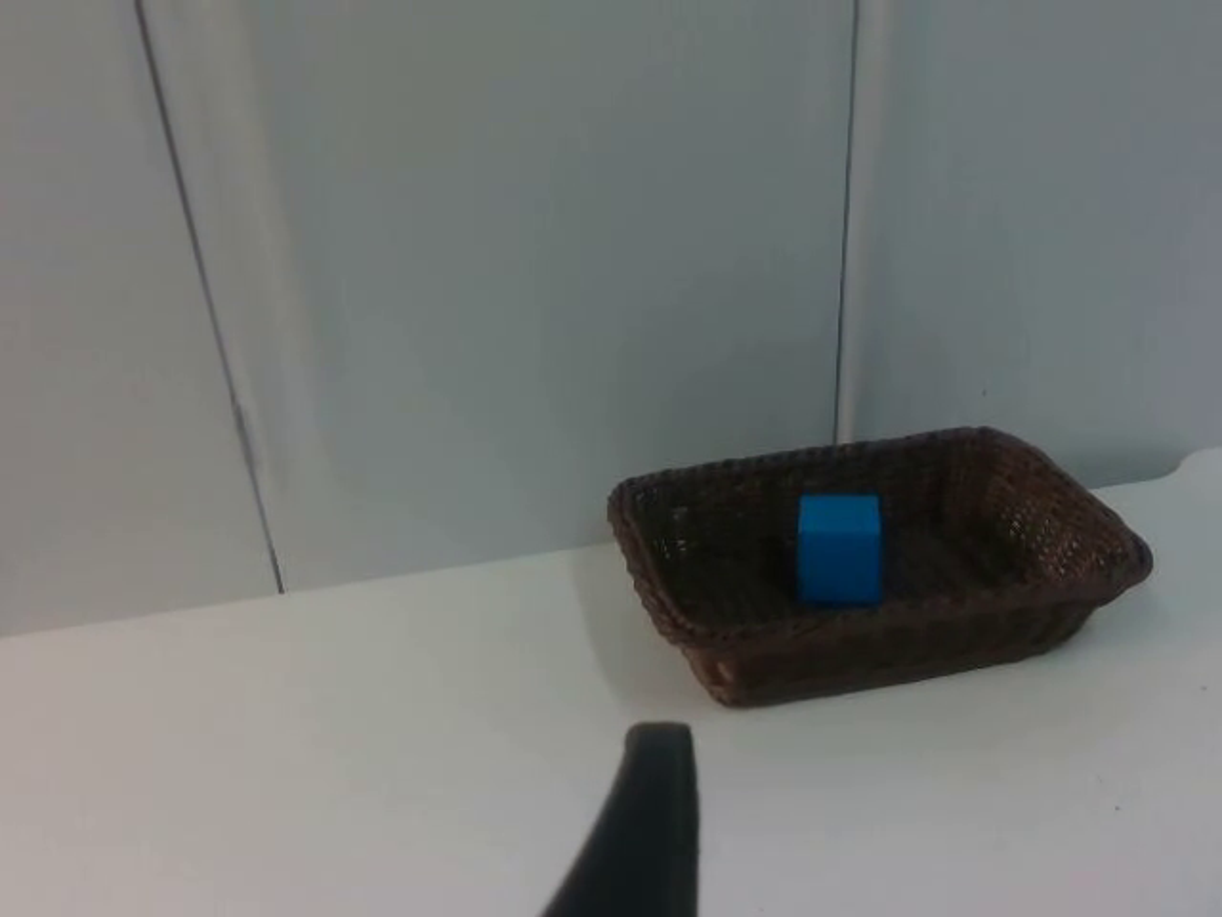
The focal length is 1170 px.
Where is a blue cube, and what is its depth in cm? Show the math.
Position in the image: (837, 524)
Opposite edges: (799, 550), (881, 550)
Span in the image = 881 - 799 = 82 px
Actual span ≈ 4.8 cm
Distance from the camera = focal length × actual span / span in the image = 1170 × 4.8 / 82 = 68.5 cm
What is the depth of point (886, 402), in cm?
82.7
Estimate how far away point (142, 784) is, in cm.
64.7
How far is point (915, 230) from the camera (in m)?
0.77
